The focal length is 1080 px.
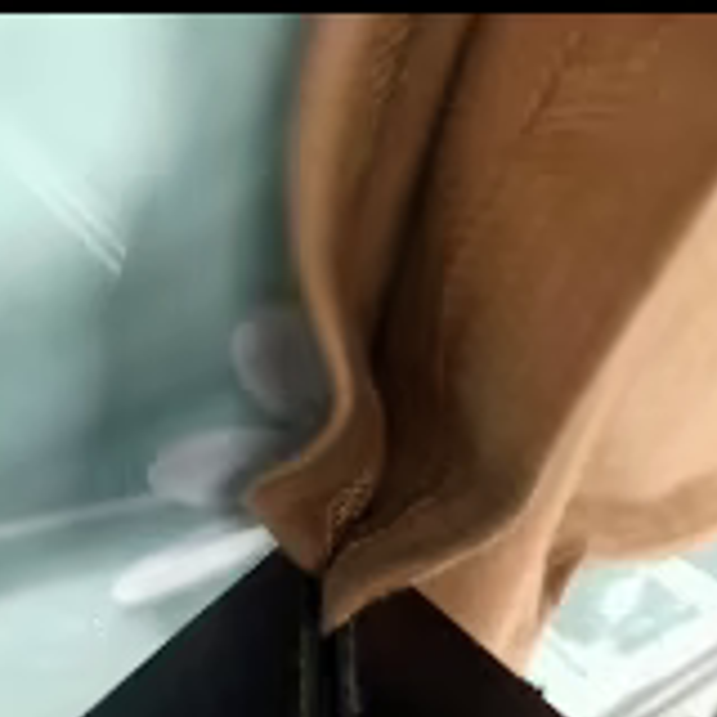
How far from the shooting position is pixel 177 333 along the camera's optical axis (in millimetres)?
128

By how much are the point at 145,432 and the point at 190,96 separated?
0.146ft

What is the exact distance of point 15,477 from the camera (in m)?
0.125

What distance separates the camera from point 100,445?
13.1cm

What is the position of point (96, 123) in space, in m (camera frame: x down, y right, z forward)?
(-0.023, -0.025, 0.105)

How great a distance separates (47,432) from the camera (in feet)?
0.407

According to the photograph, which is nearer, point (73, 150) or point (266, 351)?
point (73, 150)

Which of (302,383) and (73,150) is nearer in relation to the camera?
(73,150)

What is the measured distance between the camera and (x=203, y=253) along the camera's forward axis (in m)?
0.123

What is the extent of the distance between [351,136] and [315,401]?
0.042 meters

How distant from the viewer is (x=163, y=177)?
11.4cm

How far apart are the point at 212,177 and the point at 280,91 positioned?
12 mm

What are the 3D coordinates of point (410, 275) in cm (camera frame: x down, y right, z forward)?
(-1.1, 0.7, 14.0)

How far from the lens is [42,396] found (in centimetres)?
12.1

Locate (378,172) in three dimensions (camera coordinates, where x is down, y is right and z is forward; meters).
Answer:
(-0.022, 0.002, 0.129)

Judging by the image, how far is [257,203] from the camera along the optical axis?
0.408 feet

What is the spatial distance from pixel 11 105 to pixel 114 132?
0.011 m

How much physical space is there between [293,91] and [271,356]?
0.036 m

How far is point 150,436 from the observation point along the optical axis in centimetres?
13.5

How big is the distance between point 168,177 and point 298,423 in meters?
0.048
